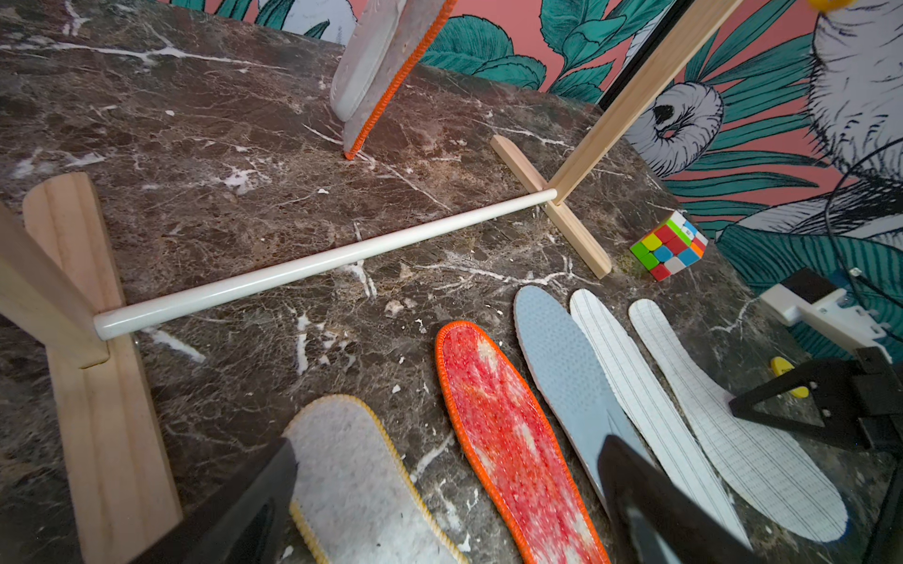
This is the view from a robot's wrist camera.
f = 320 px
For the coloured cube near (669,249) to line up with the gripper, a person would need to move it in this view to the left.
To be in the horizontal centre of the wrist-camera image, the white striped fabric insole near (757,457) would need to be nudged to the left.
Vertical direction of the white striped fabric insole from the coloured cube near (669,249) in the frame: down
